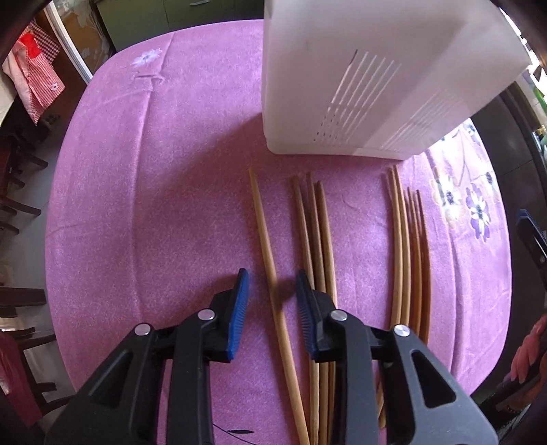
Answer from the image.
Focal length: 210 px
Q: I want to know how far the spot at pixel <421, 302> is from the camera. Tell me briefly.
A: The camera is separated from the spot at pixel <421, 302> by 5.2 in.
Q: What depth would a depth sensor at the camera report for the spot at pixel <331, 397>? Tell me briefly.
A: The depth of the spot at pixel <331, 397> is 4.4 in.
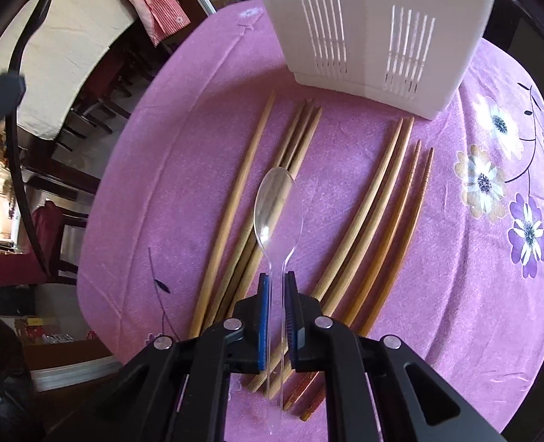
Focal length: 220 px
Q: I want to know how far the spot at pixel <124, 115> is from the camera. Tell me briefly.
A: The camera is separated from the spot at pixel <124, 115> by 49.7 in.
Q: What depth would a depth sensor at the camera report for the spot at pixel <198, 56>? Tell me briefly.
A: The depth of the spot at pixel <198, 56> is 9.3 in.
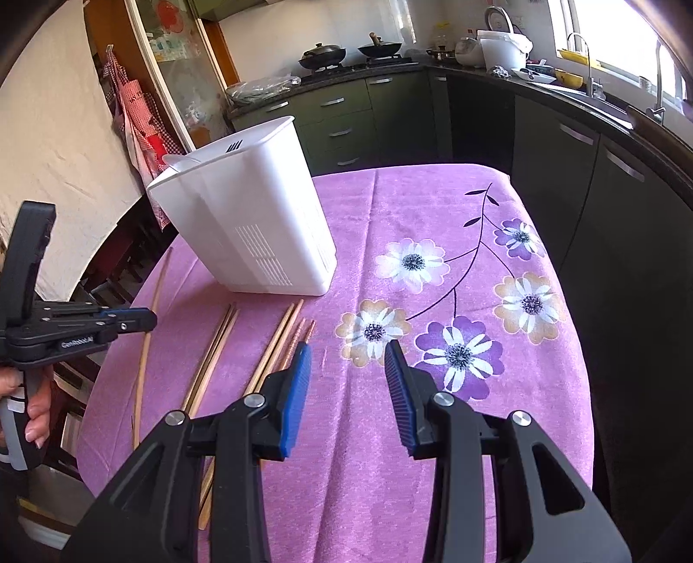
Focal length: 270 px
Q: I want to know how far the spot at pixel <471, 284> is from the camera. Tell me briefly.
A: The camera is separated from the spot at pixel <471, 284> by 8.8 in.
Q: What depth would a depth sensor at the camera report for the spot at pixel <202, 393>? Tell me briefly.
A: The depth of the spot at pixel <202, 393> is 8.5 in.
